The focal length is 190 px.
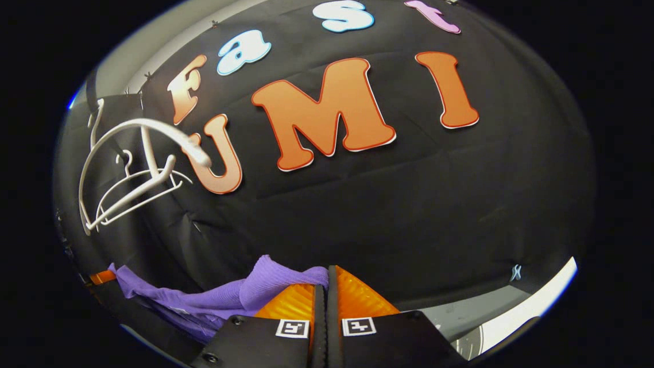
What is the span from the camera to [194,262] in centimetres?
54.1

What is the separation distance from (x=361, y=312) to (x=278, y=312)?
0.140ft

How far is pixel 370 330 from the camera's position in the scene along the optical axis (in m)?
0.051

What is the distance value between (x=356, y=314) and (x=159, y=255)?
85.6cm

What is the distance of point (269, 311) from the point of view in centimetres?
7.3

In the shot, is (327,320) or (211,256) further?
(211,256)

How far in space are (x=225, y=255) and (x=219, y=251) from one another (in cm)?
3.2

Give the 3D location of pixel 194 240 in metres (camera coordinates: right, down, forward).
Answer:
(-0.497, 0.227, 0.554)

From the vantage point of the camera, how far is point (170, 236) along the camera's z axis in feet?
1.737

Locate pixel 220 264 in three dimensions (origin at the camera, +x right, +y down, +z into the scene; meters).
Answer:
(-0.410, 0.341, 0.580)

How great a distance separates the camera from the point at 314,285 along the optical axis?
105 millimetres

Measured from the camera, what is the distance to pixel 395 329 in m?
0.049

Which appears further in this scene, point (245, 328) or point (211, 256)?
point (211, 256)

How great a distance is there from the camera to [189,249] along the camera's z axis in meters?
0.545

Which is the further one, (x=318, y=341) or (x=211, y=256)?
(x=211, y=256)

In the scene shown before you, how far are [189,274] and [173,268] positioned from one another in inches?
3.05

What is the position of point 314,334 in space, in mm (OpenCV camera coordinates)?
(-4, 71, 55)

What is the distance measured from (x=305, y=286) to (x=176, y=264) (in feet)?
2.603

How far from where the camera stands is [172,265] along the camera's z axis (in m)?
0.510

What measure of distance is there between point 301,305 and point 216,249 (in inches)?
26.50

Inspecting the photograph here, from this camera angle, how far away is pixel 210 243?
1.890 ft
